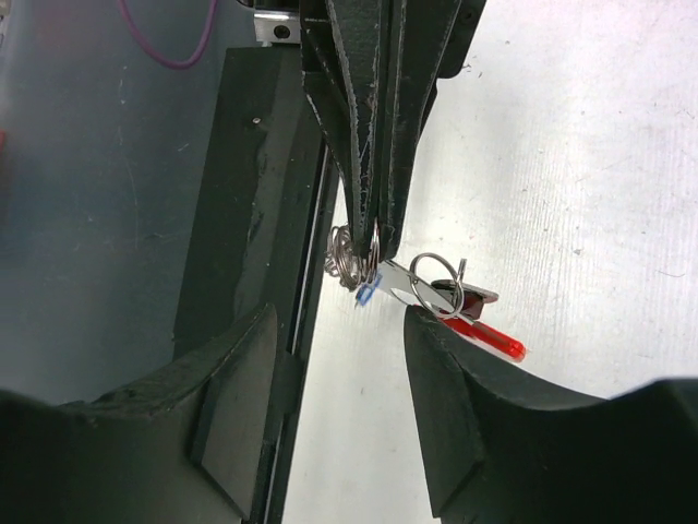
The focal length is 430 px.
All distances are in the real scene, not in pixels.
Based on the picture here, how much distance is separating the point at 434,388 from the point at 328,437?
330 mm

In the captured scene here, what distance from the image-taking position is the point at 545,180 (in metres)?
0.375

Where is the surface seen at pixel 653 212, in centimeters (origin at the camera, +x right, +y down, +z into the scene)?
(25.1, -3.9, 34.8)

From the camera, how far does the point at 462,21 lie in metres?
0.145

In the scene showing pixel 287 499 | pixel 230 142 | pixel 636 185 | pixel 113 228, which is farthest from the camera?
pixel 113 228

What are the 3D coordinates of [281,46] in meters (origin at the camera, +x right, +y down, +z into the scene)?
(-0.071, -0.235, 0.468)

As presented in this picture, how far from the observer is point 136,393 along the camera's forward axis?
75 mm

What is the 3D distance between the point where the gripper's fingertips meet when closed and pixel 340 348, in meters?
0.266

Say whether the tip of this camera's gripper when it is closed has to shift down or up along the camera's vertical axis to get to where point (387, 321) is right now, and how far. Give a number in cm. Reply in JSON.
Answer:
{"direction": "down", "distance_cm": 3.8}

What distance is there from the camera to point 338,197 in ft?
1.405

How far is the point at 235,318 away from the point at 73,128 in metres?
0.342

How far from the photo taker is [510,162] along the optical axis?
38.5 centimetres

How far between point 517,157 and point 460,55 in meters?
0.251

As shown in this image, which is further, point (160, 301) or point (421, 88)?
point (160, 301)

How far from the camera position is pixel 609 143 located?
1.193 ft

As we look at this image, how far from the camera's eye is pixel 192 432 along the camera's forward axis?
69mm

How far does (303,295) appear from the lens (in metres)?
0.429

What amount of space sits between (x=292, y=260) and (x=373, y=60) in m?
0.332

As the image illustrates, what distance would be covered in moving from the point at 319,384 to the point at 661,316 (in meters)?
0.294

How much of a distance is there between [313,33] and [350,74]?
40mm

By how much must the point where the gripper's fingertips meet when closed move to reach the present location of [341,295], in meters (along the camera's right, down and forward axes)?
(-0.002, 0.015, 0.264)

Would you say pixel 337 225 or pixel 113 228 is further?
pixel 113 228

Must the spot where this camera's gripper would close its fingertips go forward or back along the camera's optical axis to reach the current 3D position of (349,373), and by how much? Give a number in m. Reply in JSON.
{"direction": "forward", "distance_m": 0.252}

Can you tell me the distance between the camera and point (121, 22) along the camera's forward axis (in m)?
0.543

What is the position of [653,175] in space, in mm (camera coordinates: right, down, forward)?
(254, -70, 351)

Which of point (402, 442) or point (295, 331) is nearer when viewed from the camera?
point (402, 442)

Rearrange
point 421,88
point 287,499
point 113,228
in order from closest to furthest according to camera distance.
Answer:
1. point 421,88
2. point 287,499
3. point 113,228
